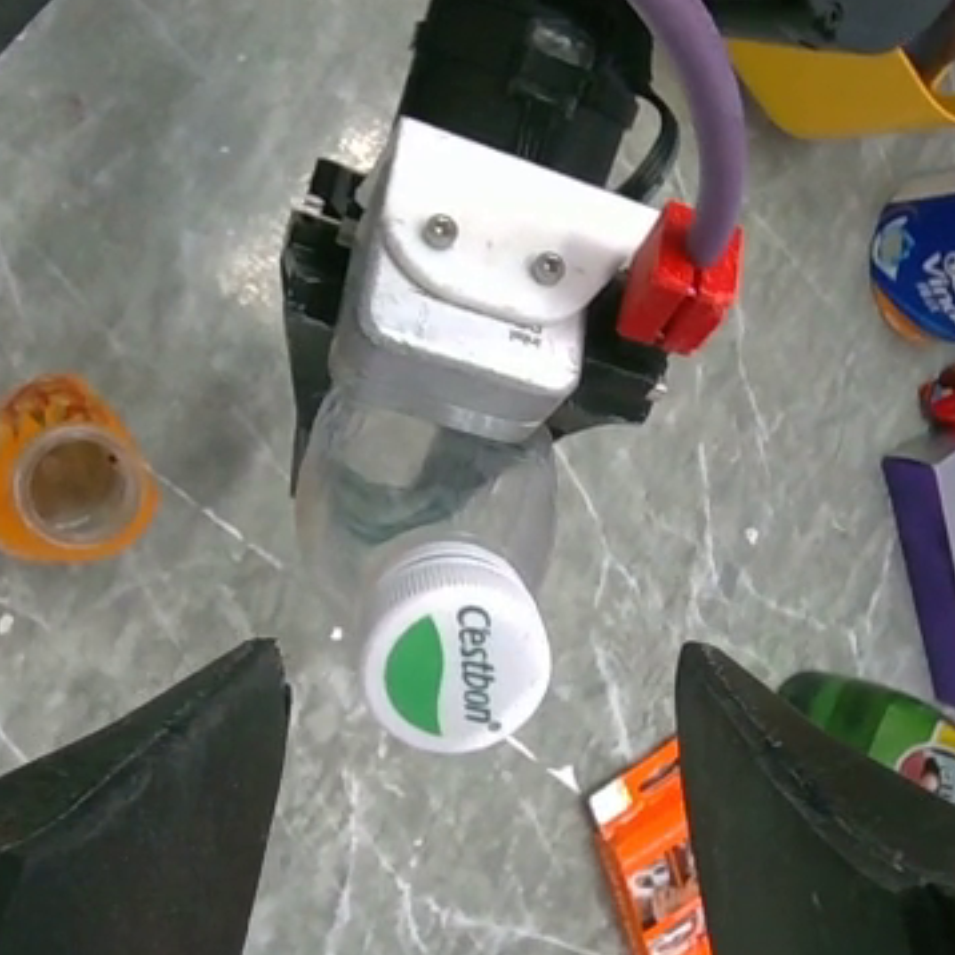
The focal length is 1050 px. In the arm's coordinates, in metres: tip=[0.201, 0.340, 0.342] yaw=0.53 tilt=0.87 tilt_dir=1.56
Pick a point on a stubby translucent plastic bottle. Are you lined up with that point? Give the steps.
Stubby translucent plastic bottle: pixel (425, 518)
Spot straight below the gripper: (410, 634)
Offset right in the image ≈ 0.020 m
Offset up in the image ≈ 0.013 m
Image right, in the arm's axes = (cos(yaw), sin(yaw)) = (cos(0.53), sin(0.53)) = (0.863, 0.506)
Image up, in the arm's axes = (-sin(yaw), cos(yaw)) = (-0.506, 0.863)
Move = offset right * image right + offset up * image up = 0.020 * (0.863, 0.506) + 0.013 * (-0.506, 0.863) = (0.011, 0.021) m
Target = tip + move = (0.201, 0.340) + (0.011, 0.021) = (0.212, 0.361) m
Length of the move = sqrt(0.011^2 + 0.021^2) = 0.024 m
Lined up (within 0.02 m)? 0.024 >= 0.02, so no
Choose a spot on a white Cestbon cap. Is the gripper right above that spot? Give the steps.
White Cestbon cap: pixel (454, 636)
Spot straight below the gripper: (410, 634)
Offset right in the image ≈ 0.007 m
Offset up in the image ≈ 0.000 m
Image right, in the arm's axes = (cos(yaw), sin(yaw)) = (cos(0.53), sin(0.53)) = (0.863, 0.506)
Image up, in the arm's axes = (-sin(yaw), cos(yaw)) = (-0.506, 0.863)
Move = offset right * image right + offset up * image up = 0.007 * (0.863, 0.506) + 0.000 * (-0.506, 0.863) = (0.006, 0.004) m
Target = tip + move = (0.201, 0.340) + (0.006, 0.004) = (0.207, 0.344) m
Length of the move = sqrt(0.006^2 + 0.004^2) = 0.007 m
Lined up (within 0.02 m)? 0.007 < 0.02, so yes
